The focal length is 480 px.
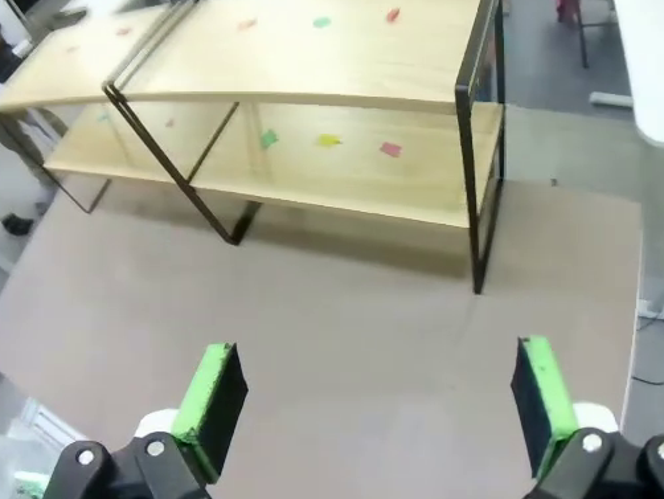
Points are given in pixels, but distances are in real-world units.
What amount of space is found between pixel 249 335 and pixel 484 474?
38.2cm

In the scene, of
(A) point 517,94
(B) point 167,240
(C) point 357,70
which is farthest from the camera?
(A) point 517,94

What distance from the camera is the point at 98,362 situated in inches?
29.35

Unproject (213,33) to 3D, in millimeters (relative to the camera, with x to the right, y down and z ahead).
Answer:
(-143, -253, 515)

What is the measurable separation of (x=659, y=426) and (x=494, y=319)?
39.54 inches

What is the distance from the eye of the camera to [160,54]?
52.4 centimetres

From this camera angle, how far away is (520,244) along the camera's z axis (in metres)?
0.642

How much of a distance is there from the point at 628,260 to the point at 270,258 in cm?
53.9

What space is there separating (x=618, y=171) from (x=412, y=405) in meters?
1.543

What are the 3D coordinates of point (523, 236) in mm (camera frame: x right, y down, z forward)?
(273, -18, 647)

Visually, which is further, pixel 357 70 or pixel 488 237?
pixel 488 237

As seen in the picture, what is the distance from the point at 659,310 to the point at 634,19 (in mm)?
904

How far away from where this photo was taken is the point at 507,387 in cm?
55.1

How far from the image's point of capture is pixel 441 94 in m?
0.365

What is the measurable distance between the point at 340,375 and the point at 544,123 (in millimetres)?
1666

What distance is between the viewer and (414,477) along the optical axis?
1.737 ft

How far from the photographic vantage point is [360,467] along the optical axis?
55.3 centimetres

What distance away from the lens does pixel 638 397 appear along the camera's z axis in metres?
1.180

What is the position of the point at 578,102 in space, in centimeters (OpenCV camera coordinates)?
(109.1, -64.9, 185.8)

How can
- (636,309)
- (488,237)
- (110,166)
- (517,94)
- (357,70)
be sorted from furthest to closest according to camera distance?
(517,94)
(110,166)
(488,237)
(636,309)
(357,70)

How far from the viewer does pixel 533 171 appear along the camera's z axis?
1.738 m

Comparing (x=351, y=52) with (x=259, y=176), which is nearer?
(x=351, y=52)

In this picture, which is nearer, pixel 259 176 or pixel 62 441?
pixel 259 176
